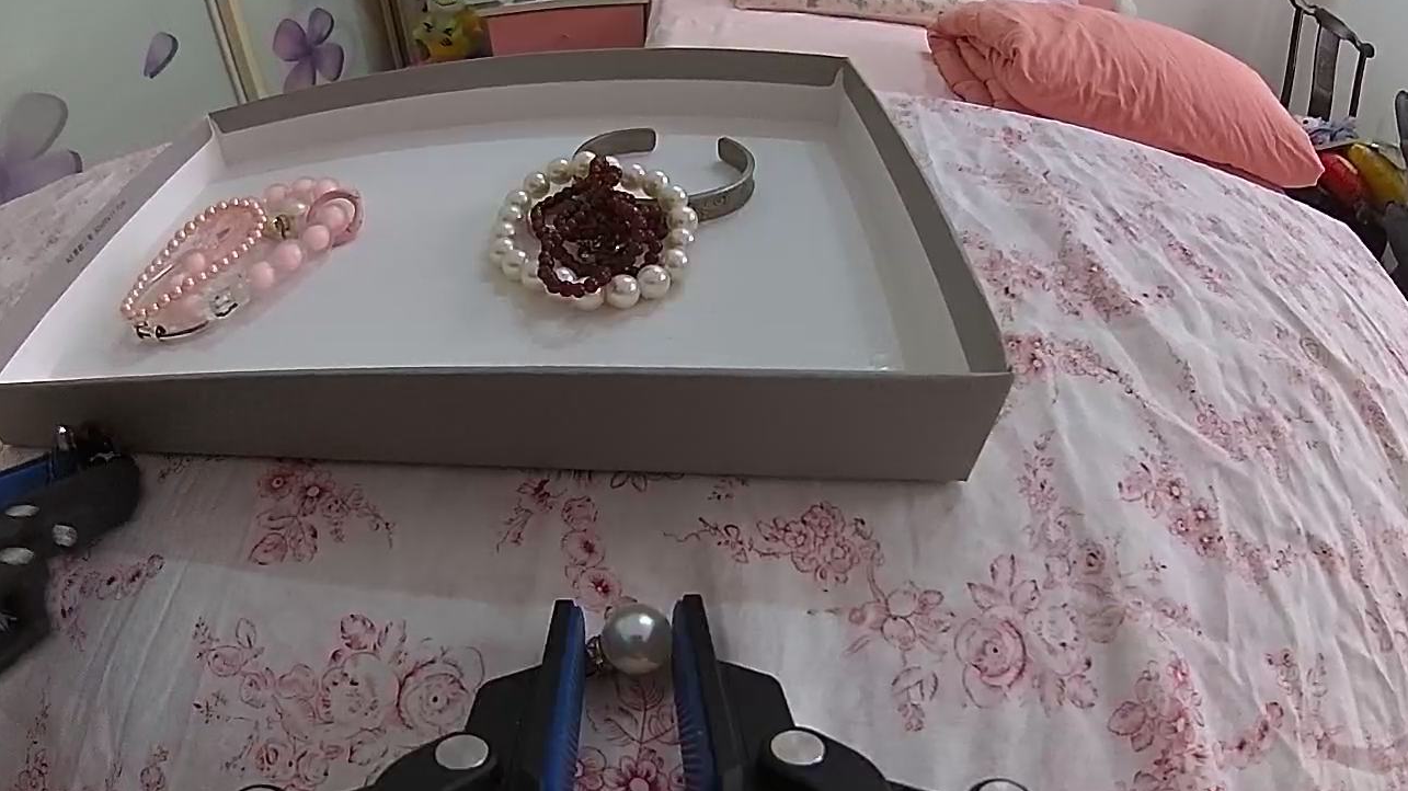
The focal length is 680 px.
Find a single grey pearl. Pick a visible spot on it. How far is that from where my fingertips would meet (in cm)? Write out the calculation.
Where the fingertips would meet: pixel (634, 639), depth ≈ 12.9 cm
Single grey pearl: pixel (637, 641), depth ≈ 11.7 cm
Forward = object depth - fingertip depth = 11.7 - 12.9 = -1.2 cm
Right of the fingertips ≈ 0.0 cm
Down from the fingertips ≈ -0.3 cm
Straight-line distance = √(forward² + right² + down²) = √((-1.2)² + 0.0² + (-0.3)²) = 1.2 cm
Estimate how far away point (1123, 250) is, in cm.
21.0
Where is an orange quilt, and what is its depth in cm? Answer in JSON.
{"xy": [1124, 71], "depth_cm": 70.9}
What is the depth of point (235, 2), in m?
1.072
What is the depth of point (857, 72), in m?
0.233
